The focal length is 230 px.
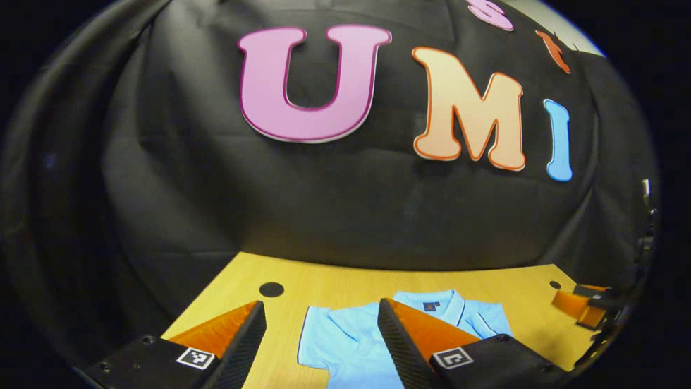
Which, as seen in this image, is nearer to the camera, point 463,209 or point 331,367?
point 331,367

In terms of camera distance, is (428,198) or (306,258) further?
(306,258)

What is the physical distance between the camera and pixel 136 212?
1.435 ft

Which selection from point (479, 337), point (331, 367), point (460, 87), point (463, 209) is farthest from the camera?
point (463, 209)

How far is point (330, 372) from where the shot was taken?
0.219 m

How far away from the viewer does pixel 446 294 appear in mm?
411

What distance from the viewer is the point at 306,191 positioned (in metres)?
0.459

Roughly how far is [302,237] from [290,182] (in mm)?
150

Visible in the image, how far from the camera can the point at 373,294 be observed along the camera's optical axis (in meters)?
0.426

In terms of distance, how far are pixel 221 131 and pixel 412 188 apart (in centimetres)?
42.6

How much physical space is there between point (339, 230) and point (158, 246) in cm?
52.1

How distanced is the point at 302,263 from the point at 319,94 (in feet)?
1.436

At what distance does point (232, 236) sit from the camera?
1.657 ft

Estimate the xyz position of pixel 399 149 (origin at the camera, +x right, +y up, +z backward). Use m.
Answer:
(0.107, 0.101, -0.428)

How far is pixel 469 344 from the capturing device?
0.215ft

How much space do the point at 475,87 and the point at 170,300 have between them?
3.550ft

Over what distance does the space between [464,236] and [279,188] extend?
0.452 m

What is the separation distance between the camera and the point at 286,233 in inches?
19.59

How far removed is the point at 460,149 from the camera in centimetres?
42.3

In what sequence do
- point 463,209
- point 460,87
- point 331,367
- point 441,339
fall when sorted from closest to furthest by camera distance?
point 441,339 → point 331,367 → point 460,87 → point 463,209

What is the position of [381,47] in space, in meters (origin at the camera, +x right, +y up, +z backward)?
(0.083, 0.345, -0.370)

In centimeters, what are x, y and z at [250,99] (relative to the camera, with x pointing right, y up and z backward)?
(-18.6, 22.4, -39.2)

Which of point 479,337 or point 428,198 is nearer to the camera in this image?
point 479,337
